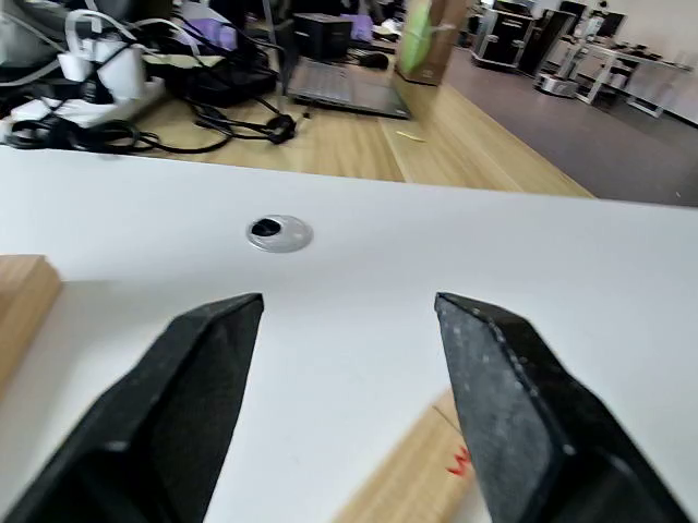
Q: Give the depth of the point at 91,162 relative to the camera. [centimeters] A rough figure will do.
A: Somewhere near 35 centimeters.
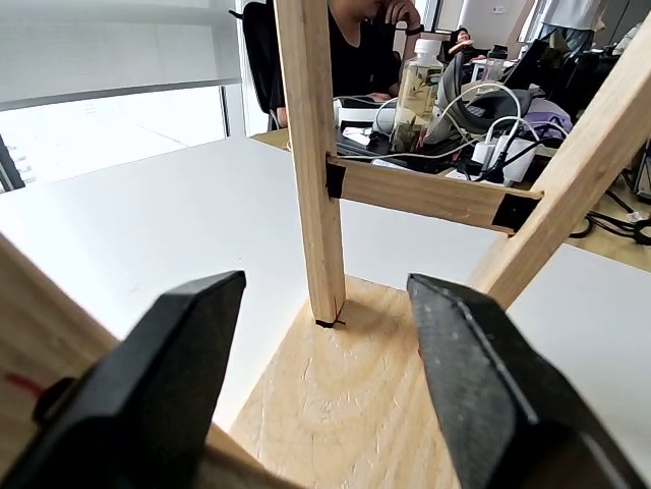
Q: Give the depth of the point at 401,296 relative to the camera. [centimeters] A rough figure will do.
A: Somewhere near 27 centimeters.
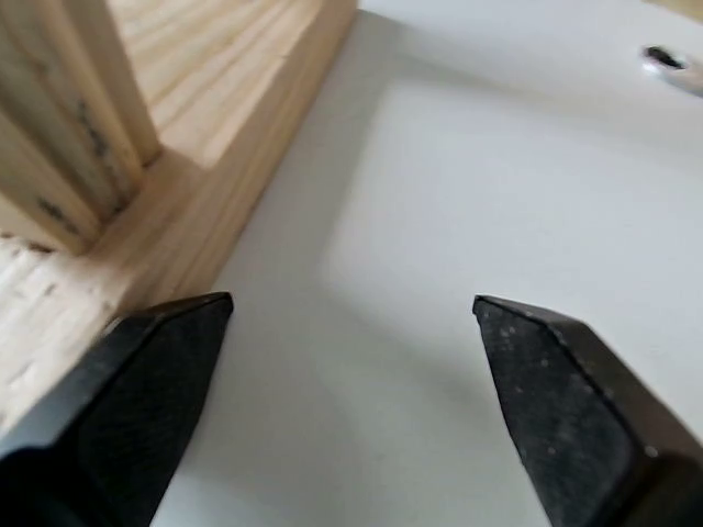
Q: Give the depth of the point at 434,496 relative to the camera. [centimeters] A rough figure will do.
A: Somewhere near 8 centimeters.
